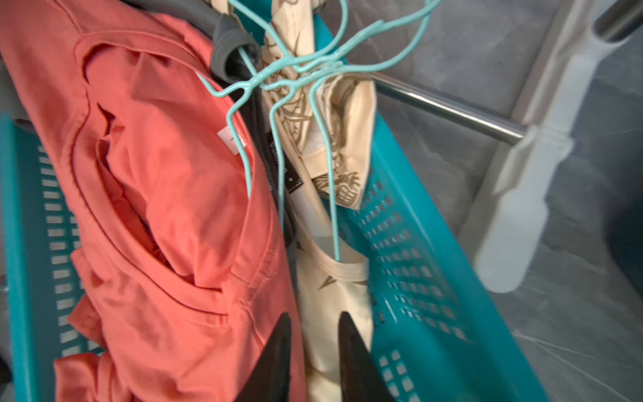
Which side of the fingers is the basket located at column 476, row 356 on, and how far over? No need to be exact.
right by 0.08 meters
